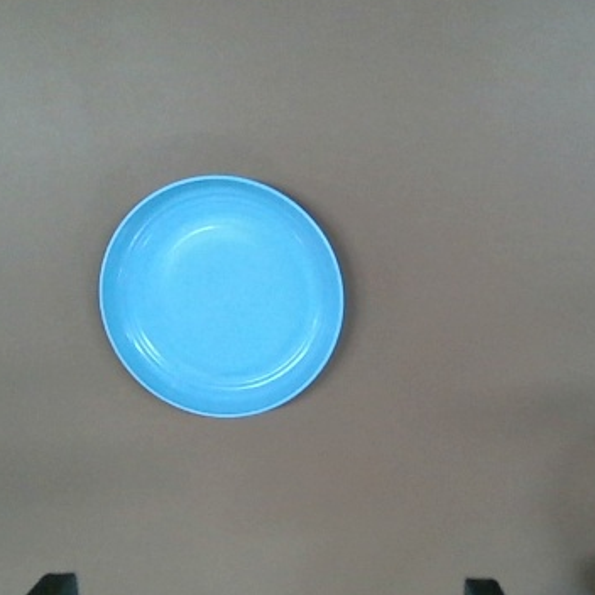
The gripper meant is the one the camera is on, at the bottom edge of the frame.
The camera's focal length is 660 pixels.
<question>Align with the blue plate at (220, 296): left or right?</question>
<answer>Left</answer>
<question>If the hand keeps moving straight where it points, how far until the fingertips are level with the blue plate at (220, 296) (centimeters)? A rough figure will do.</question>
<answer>40 centimeters</answer>
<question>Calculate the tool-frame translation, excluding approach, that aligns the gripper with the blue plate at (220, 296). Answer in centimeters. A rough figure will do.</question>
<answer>Left 7 centimeters, up 6 centimeters</answer>
